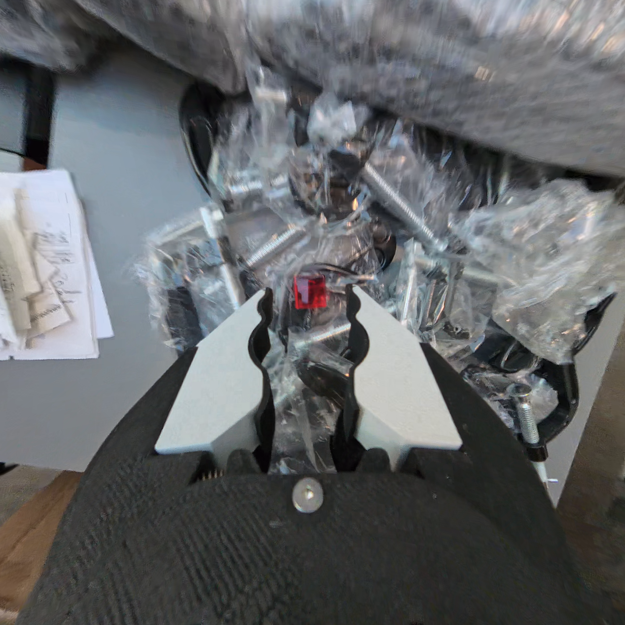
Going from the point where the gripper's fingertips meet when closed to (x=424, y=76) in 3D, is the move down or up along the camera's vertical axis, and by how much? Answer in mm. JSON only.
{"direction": "up", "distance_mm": 124}

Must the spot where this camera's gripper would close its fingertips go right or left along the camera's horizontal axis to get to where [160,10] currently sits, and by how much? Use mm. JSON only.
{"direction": "left", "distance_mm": 71}

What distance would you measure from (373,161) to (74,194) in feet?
0.796

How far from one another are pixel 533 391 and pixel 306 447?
8.68 inches

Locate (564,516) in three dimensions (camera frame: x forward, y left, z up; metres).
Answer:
(1.477, -1.420, -1.148)

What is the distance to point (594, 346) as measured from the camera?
289mm

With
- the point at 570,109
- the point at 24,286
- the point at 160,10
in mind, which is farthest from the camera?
the point at 24,286

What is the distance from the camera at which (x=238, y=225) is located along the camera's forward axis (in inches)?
9.33

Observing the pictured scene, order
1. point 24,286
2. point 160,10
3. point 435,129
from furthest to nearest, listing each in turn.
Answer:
point 24,286
point 435,129
point 160,10

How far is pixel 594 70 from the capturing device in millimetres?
134

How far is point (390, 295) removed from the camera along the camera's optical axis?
24.1 centimetres

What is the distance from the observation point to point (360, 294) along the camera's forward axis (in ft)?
0.408

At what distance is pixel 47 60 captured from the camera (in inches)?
7.39

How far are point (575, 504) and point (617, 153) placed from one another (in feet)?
7.144

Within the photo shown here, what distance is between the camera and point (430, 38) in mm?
138

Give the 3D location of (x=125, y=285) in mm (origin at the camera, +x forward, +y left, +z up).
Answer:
(234, 167, 24)

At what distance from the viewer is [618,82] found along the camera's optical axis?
135 millimetres

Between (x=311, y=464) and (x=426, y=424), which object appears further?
(x=311, y=464)

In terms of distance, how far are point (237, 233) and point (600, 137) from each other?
0.257 meters

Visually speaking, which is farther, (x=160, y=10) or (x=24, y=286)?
(x=24, y=286)

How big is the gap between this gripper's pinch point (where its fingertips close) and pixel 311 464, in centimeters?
15.0

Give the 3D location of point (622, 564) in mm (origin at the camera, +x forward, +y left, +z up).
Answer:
(1563, -1846, -1503)

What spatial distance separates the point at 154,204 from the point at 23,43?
11.6 cm

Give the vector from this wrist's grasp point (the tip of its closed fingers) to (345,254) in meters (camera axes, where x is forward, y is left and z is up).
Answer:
(0.079, -0.031, 0.038)

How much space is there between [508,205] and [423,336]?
0.113 metres

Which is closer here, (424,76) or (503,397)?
(424,76)

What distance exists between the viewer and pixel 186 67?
15.8 cm
